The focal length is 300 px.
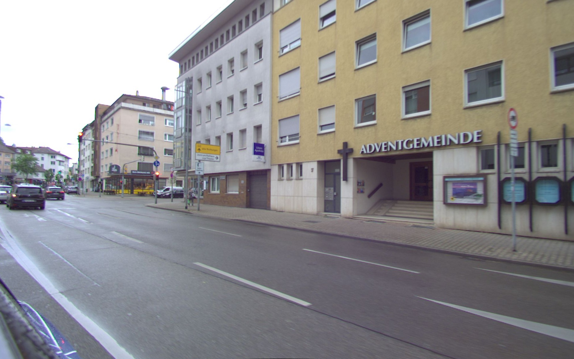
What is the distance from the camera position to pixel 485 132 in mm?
10725

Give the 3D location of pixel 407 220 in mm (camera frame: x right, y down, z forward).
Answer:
(6315, 2056, 15045)

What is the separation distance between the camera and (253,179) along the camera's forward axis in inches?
875

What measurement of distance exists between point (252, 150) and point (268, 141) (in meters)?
1.92

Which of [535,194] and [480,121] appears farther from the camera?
[480,121]

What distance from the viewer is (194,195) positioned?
995 inches

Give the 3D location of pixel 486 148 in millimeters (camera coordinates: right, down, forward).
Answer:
(7483, -1072, 10922)

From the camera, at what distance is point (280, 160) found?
1929cm

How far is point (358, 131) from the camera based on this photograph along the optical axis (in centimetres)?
1480

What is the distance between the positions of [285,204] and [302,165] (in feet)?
8.74

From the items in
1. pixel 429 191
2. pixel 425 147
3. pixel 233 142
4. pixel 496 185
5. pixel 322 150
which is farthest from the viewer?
pixel 233 142

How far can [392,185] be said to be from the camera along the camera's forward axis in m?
18.1

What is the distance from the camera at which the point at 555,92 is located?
9333 millimetres

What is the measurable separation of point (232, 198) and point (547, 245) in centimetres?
1905

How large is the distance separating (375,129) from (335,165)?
133 inches

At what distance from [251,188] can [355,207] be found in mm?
9571

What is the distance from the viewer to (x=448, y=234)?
10373 mm

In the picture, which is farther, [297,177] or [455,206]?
[297,177]

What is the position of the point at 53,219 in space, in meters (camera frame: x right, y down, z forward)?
(-10.88, 1.90, 14.21)

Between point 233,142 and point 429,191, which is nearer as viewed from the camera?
point 429,191

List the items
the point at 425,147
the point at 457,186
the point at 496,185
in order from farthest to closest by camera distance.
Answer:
1. the point at 425,147
2. the point at 457,186
3. the point at 496,185

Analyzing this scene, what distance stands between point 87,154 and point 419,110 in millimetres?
84817

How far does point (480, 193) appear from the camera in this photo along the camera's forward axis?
424 inches
